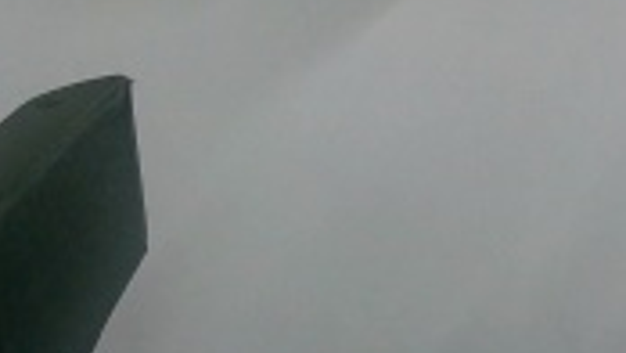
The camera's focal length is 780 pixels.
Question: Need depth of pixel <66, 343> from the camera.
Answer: roughly 8.4 cm

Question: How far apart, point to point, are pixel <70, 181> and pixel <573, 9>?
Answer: roughly 15.8 cm

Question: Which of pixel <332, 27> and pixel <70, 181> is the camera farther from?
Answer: pixel <332, 27>

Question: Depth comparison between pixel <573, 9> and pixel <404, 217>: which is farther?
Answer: pixel <573, 9>

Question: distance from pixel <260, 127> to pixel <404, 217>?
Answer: roughly 4.4 cm

